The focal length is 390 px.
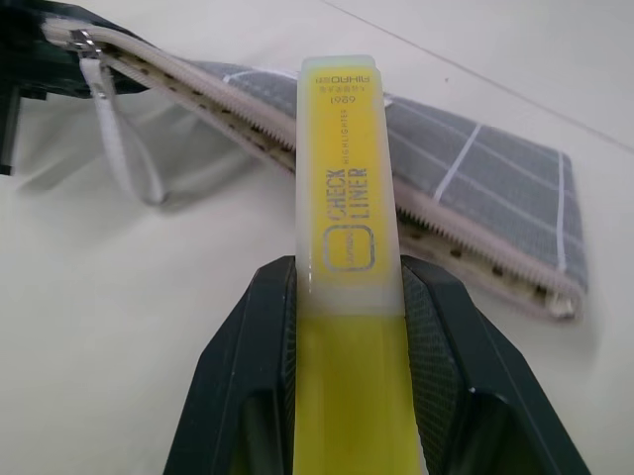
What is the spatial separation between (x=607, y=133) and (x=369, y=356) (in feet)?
0.778

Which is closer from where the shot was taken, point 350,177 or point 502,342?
point 502,342

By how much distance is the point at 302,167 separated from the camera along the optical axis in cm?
10.4

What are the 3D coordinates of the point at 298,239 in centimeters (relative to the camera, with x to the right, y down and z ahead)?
(-0.3, 0.1, 9.5)

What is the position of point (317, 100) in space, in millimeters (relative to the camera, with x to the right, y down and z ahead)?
(2, -39, 112)

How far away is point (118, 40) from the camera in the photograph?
0.152 meters

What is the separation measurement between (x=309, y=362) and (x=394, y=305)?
0.87 inches

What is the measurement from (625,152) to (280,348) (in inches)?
9.72

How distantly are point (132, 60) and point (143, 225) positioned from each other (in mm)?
73

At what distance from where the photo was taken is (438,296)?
0.072m

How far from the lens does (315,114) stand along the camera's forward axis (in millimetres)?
110

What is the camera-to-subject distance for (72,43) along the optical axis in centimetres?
15.5

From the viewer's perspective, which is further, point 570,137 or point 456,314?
point 570,137

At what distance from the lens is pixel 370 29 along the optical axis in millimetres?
316

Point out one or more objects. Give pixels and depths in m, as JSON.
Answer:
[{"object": "highlighter", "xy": [346, 238], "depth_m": 0.093}]

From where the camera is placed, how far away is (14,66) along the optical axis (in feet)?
0.549

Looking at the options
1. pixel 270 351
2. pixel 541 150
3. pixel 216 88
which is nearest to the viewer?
pixel 270 351

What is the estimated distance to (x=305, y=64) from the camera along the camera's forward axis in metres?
0.119
